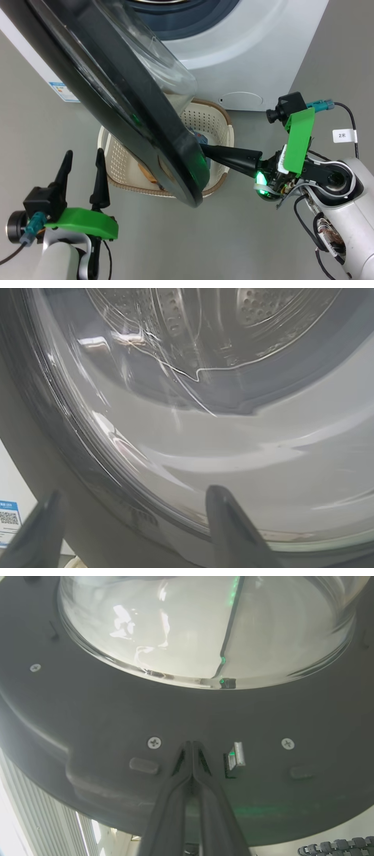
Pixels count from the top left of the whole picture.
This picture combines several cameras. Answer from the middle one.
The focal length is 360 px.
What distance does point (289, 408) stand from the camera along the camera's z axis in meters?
0.409

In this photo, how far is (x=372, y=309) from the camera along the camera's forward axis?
36.4 cm

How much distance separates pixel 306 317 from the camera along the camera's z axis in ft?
1.247

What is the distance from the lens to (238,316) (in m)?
0.386

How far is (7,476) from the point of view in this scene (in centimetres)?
43.9

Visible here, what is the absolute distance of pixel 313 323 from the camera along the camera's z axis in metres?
0.381

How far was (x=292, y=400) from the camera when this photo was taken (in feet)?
1.339

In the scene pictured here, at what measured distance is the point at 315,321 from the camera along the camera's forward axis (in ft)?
1.247

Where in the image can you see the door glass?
(263, 362)
